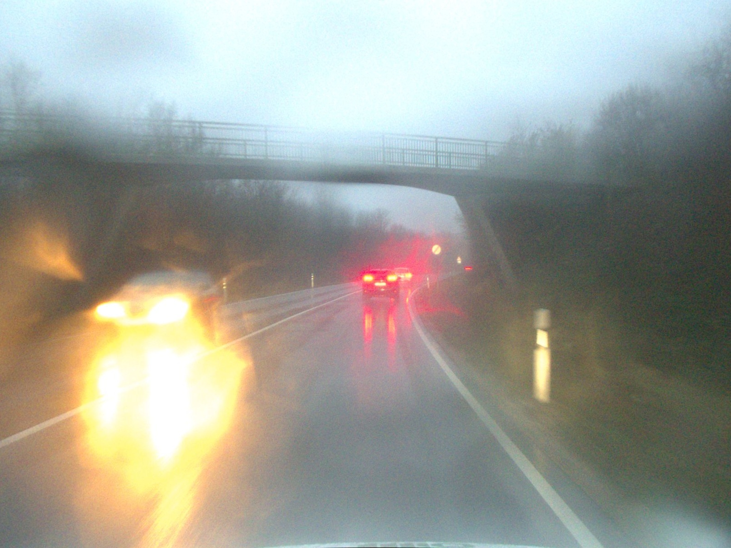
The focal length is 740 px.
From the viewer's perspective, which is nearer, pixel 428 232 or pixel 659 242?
pixel 659 242

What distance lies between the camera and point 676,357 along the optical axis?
13.9 metres

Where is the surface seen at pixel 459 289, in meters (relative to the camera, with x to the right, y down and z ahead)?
(6.03, 0.92, 47.28)

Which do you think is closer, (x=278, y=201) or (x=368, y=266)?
(x=368, y=266)

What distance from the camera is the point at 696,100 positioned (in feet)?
52.7

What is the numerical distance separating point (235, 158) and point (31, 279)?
8.20 meters

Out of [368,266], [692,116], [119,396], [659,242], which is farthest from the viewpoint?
[368,266]

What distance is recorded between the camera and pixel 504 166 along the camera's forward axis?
32.6m

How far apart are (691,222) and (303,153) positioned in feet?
67.2

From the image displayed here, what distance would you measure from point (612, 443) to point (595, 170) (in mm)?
29710

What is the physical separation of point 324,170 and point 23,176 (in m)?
10.9

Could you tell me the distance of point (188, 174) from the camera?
28162 mm

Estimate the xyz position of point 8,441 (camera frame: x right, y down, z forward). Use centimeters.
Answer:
(-308, 138, 643)

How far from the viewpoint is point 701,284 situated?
48.0 ft

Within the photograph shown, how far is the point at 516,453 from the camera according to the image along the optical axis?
20.8ft

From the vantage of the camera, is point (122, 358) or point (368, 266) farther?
point (368, 266)

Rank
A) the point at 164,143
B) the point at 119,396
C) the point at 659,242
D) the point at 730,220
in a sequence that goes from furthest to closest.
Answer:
the point at 164,143 → the point at 659,242 → the point at 730,220 → the point at 119,396

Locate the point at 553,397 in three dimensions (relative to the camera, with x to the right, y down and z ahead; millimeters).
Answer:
(2269, 1415, 8862)

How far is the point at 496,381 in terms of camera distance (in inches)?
421

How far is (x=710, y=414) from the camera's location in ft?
27.4

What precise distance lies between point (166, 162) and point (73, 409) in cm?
2013

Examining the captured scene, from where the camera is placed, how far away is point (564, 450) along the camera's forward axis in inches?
268

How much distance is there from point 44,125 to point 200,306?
1271 cm
